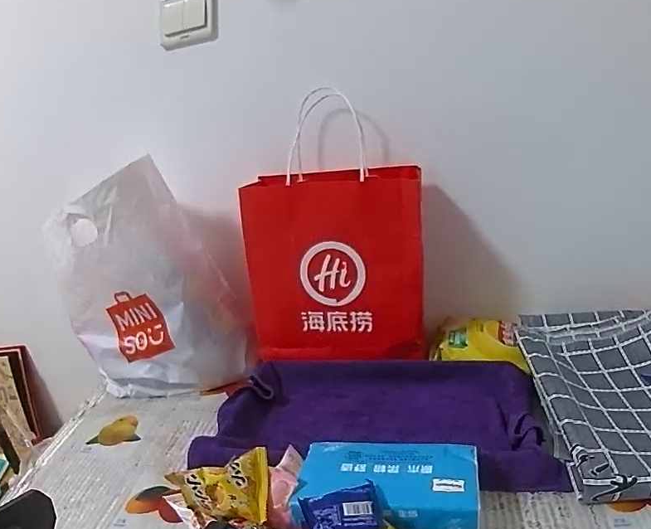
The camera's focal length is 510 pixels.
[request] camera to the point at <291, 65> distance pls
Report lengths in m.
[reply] 0.685m
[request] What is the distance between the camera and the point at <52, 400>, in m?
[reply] 0.949m
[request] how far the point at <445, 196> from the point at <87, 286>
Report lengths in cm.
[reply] 51.2cm
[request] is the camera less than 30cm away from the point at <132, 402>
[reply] no
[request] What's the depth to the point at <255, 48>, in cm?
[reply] 68.6cm
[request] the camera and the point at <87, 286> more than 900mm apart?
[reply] no
